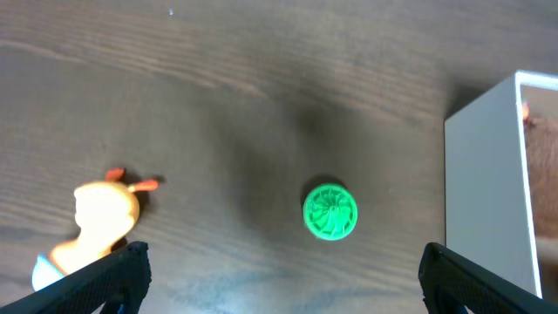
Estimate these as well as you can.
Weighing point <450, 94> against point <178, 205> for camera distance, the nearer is point <178, 205>.
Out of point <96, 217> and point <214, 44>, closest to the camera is point <96, 217>.
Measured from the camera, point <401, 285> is 276 millimeters away.
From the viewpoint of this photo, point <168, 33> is 349 millimeters away.
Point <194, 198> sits 290 millimeters from the camera.
